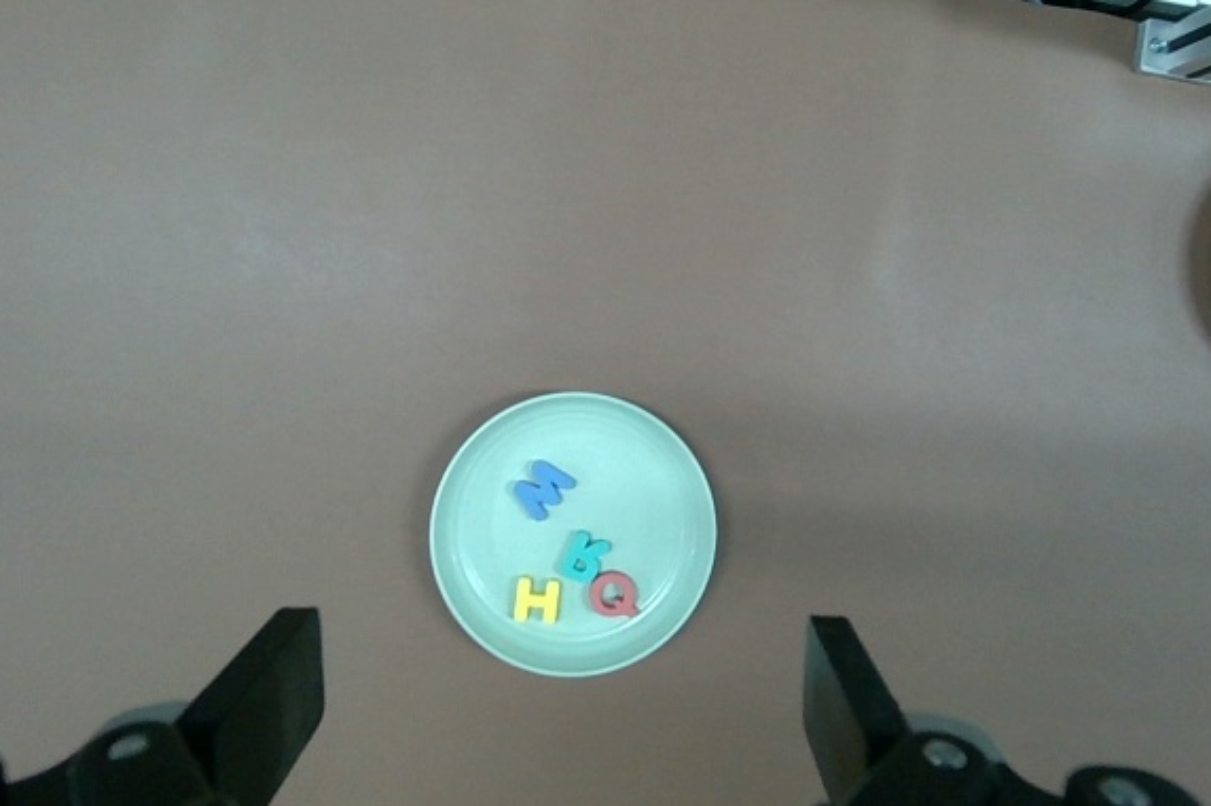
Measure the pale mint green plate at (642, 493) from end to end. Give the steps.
Actual size ≈ 20.0 cm
Edges: (430, 534), (716, 534)
Apparent size = 716 - 430 = 286 px
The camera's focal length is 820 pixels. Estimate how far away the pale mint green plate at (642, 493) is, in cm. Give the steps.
Distance from the camera = focal length · actual size / apparent size = 820 · 20.0 / 286 = 57.3 cm
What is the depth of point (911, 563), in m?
0.619
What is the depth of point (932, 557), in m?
0.620
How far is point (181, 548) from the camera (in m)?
0.571
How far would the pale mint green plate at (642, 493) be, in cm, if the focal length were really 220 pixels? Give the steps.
Distance from the camera = focal length · actual size / apparent size = 220 · 20.0 / 286 = 15.4 cm
